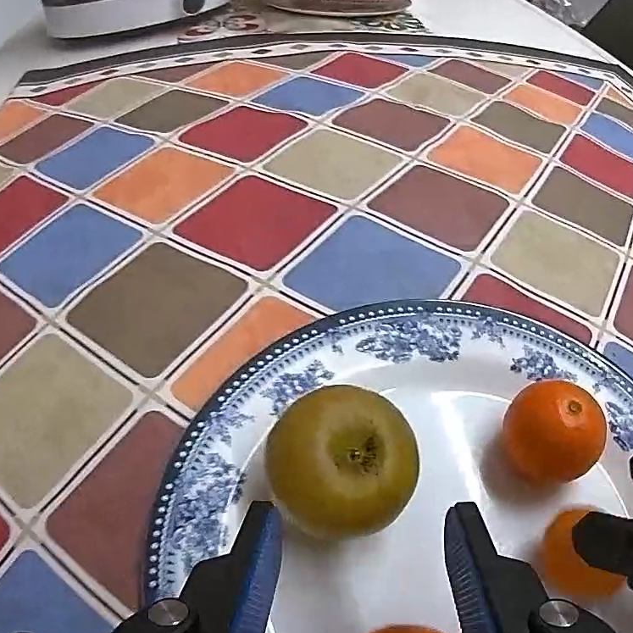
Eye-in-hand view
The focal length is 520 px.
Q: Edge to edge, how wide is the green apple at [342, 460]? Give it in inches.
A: It's about 1.8 inches across.
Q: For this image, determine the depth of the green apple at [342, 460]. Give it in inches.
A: Approximately 5.7 inches.
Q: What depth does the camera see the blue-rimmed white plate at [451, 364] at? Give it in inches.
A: Its depth is about 8.4 inches.
